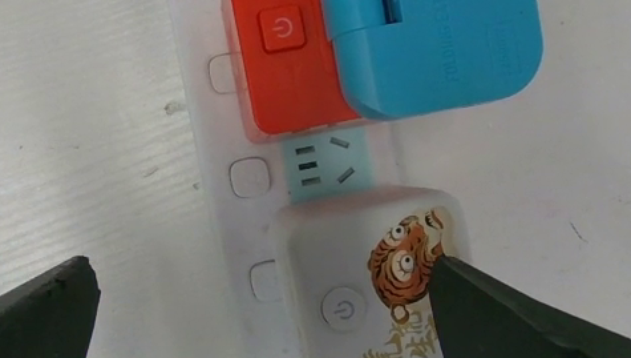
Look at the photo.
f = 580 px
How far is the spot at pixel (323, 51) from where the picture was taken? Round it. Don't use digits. seventeen centimetres
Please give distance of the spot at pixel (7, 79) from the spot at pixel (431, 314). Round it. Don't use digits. twenty centimetres
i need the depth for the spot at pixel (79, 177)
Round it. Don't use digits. twenty-four centimetres
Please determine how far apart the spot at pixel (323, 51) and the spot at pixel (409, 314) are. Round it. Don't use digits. eight centimetres
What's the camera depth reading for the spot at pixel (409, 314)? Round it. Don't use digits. seventeen centimetres
